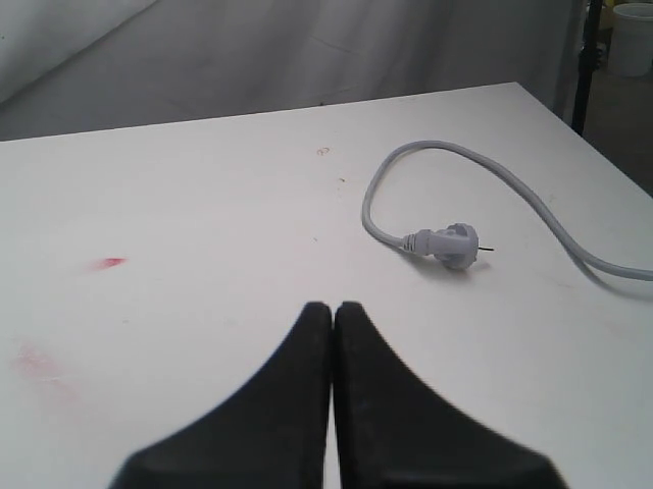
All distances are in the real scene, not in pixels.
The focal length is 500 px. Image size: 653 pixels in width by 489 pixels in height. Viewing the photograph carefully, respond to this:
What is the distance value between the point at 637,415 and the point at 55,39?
930 mm

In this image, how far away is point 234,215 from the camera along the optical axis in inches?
18.74

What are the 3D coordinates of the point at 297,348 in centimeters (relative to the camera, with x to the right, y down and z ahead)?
(-0.5, 2.3, 9.2)

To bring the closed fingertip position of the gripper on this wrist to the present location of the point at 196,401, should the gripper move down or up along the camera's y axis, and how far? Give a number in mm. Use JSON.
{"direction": "down", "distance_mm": 76}

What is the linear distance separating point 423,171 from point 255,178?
17.5 cm

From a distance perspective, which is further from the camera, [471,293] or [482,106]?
[482,106]

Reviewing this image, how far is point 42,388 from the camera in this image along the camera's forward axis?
32.9 cm

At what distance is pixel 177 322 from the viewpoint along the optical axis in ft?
1.21

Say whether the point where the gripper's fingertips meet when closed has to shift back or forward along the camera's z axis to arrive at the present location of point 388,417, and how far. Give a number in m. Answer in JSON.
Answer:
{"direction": "back", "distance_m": 0.052}

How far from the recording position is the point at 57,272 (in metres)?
0.43

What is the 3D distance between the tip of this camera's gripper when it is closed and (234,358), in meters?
0.23

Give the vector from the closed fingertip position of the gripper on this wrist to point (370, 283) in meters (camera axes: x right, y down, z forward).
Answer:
(0.033, 0.012, 0.265)

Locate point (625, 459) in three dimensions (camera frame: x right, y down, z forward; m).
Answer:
(0.156, 0.123, 0.264)

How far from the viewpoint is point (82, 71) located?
2.889 ft

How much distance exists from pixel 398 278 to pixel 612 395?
155 millimetres

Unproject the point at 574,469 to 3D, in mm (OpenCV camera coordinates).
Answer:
(128, 127, 262)

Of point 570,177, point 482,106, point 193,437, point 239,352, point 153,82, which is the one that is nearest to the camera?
point 193,437

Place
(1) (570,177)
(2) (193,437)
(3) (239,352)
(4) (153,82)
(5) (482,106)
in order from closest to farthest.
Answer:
(2) (193,437), (3) (239,352), (1) (570,177), (5) (482,106), (4) (153,82)

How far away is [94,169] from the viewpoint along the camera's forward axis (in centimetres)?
57.2

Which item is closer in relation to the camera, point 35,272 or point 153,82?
point 35,272

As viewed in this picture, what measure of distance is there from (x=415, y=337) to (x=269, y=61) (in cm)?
70.8

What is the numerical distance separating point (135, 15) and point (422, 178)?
61.5cm

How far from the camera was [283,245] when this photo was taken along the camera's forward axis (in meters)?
0.43

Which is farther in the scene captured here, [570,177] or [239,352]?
[570,177]

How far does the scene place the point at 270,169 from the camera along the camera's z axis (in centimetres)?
54.3

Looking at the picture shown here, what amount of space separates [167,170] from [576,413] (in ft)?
1.47

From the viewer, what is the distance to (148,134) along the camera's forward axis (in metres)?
0.64
